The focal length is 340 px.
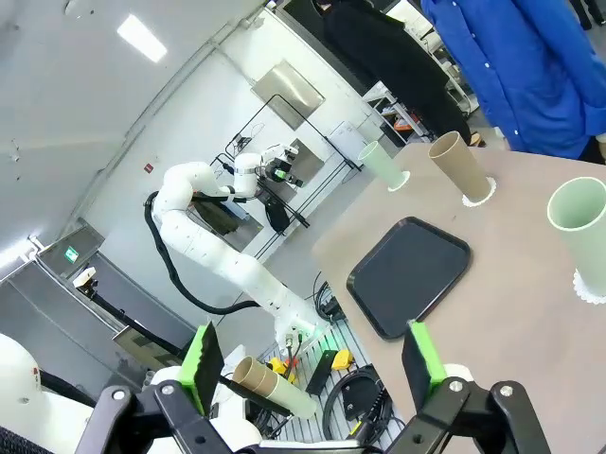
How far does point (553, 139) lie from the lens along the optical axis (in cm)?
70.0

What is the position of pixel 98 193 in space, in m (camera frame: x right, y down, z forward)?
(-2.652, -0.589, 3.826)

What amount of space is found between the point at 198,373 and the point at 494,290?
0.53 meters

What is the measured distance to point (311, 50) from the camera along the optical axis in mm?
3744

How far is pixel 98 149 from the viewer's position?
341.3 cm

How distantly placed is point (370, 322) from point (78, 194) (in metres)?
4.36

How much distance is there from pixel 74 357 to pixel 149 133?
2.72 m

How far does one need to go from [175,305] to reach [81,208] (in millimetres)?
1850

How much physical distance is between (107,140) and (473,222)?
13.215 ft

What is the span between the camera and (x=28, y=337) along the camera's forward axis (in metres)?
2.41

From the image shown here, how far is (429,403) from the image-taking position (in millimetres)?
82

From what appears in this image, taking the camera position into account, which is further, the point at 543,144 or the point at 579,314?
the point at 543,144

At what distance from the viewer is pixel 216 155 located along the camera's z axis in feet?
13.38

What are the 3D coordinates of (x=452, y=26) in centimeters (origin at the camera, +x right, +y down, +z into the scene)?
(36.3, -52.6, 67.7)

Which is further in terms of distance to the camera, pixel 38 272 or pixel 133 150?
pixel 133 150

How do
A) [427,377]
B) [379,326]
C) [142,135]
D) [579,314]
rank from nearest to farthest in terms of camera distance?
[427,377] → [579,314] → [379,326] → [142,135]

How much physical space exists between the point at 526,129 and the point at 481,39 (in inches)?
10.41

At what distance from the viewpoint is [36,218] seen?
10.326 feet

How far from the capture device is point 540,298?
16.70 inches

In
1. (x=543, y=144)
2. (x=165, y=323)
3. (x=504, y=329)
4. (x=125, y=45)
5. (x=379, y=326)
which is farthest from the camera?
(x=165, y=323)

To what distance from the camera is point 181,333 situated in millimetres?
4345

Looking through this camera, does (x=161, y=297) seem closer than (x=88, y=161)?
No

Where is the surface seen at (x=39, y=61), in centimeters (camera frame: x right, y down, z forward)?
(-184.1, -123.7, 162.0)
